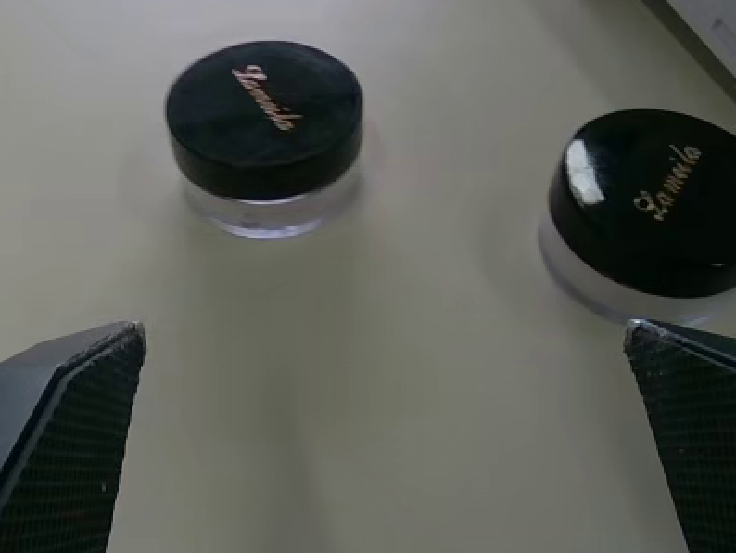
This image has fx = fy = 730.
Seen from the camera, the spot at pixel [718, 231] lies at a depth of 17.0 cm.
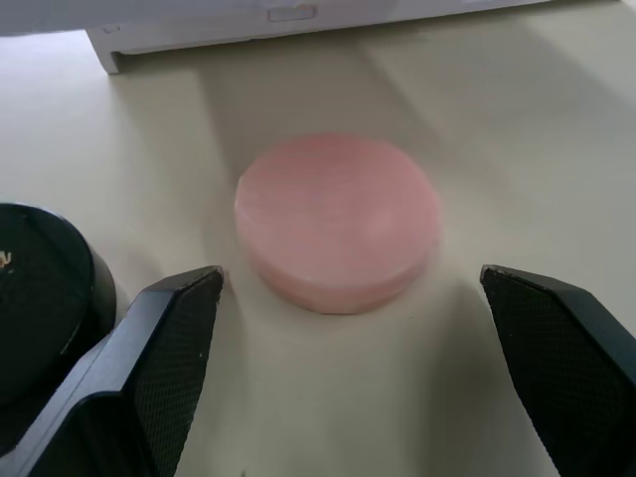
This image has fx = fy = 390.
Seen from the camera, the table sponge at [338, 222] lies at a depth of 10.3 cm.
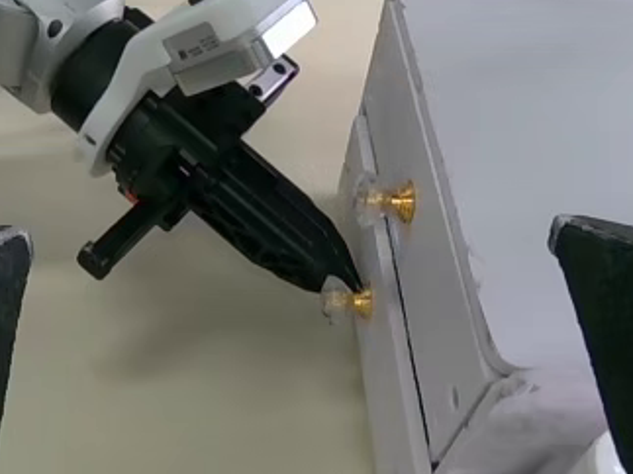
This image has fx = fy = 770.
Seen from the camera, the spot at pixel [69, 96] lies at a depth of 27.3 cm.
